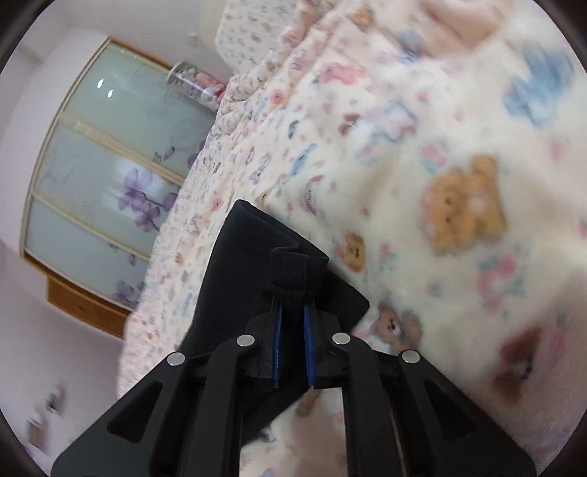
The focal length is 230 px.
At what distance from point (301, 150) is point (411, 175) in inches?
5.60

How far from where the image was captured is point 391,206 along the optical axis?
8.9cm

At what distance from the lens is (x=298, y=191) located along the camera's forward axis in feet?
0.537

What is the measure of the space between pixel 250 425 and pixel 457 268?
0.514 ft

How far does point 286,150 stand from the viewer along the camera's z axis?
0.226 meters

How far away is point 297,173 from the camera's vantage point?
174mm

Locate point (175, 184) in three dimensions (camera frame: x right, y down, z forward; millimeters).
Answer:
(-1102, -507, 1876)

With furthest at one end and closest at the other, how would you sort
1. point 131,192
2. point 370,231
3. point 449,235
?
1. point 131,192
2. point 370,231
3. point 449,235

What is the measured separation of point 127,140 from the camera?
1514 mm

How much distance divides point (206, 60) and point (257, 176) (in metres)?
1.673

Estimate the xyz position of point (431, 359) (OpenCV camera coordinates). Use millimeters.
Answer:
(49, 43, 60)

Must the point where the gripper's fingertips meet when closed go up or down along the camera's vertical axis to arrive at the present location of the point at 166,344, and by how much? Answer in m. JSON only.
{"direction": "down", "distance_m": 0.163}

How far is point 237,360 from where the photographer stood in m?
0.065

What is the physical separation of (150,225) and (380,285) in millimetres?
2283

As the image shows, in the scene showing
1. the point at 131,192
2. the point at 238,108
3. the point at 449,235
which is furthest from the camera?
the point at 131,192

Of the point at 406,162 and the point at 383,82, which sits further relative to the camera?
the point at 383,82

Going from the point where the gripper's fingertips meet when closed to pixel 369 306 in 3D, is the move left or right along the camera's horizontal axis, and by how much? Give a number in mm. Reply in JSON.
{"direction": "right", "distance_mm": 37}

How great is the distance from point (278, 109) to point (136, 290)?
8.229 feet

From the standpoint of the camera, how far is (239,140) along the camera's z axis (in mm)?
395

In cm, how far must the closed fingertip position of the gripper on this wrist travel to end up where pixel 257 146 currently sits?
22.9

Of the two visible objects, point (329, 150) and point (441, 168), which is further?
point (329, 150)

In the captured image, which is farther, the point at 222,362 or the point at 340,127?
the point at 340,127

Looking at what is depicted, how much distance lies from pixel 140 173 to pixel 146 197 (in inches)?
9.42

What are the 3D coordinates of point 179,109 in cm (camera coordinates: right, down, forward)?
(-104.8, -119.2, 164.7)

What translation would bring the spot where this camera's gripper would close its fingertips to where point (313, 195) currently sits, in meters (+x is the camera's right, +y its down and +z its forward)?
(0.012, -0.063, 0.011)

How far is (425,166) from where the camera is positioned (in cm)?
7.1

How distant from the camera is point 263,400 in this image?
115 mm
